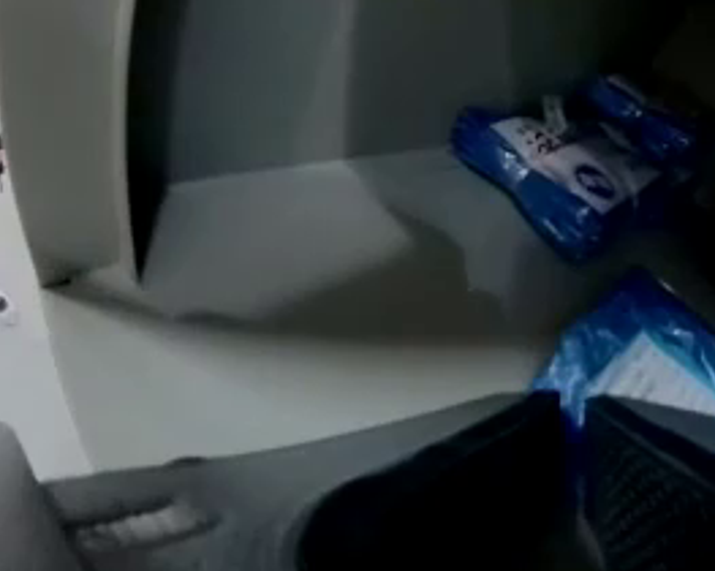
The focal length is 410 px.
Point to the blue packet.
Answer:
[659,346]

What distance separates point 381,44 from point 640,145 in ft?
0.61

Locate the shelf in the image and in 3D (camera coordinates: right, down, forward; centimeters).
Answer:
(281,229), at (-2.5, -1.8, 14.7)

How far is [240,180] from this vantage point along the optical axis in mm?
153

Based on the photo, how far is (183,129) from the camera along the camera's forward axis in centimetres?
12.9

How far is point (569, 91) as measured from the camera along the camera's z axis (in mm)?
227

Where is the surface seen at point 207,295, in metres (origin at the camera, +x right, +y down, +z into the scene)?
(-0.042, 0.003, 0.127)

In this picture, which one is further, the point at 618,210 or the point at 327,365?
the point at 618,210

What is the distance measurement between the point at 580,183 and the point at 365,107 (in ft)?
0.33

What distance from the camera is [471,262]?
15.8 centimetres

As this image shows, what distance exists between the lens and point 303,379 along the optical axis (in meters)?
0.12

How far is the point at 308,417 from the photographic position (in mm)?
113

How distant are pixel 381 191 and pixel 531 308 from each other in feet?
0.25

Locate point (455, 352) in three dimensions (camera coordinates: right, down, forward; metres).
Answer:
(0.030, 0.022, 0.132)

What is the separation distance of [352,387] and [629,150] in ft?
0.69

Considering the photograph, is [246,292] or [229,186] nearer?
[246,292]

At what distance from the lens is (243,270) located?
0.440ft

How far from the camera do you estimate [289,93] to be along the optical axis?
137 millimetres

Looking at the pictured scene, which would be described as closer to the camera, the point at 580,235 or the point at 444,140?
the point at 580,235
